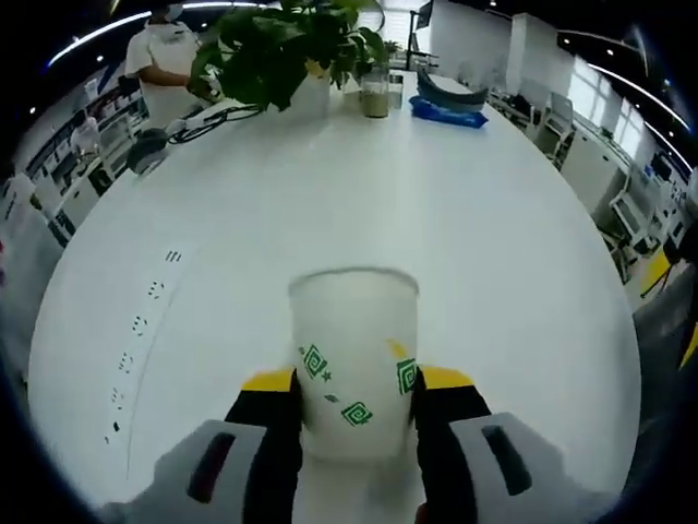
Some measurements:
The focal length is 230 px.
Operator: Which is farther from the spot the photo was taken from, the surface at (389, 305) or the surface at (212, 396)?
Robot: The surface at (212, 396)
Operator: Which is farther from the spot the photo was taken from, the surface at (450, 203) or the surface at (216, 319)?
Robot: The surface at (450, 203)
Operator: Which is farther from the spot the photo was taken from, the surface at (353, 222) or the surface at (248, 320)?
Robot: The surface at (353, 222)
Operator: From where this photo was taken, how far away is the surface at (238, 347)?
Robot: 14.6 centimetres
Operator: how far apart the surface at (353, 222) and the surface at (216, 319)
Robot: 15.3 centimetres
